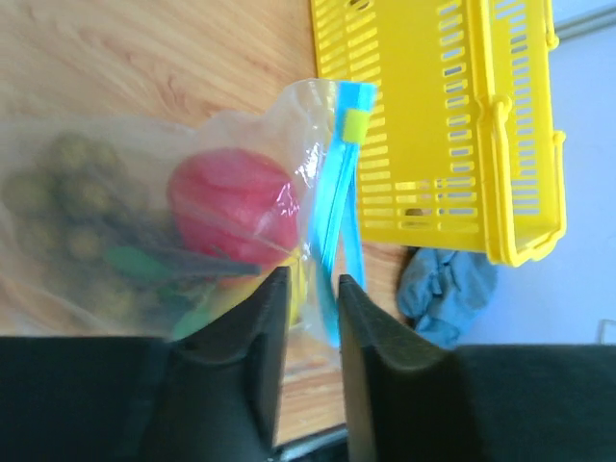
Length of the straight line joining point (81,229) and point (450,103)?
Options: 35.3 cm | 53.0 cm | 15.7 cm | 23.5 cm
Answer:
35.3 cm
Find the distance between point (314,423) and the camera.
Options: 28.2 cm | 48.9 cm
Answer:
48.9 cm
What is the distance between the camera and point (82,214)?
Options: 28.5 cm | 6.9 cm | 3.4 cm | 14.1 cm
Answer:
28.5 cm
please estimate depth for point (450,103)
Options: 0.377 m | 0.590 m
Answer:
0.377 m
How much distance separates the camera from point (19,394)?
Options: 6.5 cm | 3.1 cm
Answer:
3.1 cm
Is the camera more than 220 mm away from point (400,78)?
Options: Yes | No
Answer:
Yes
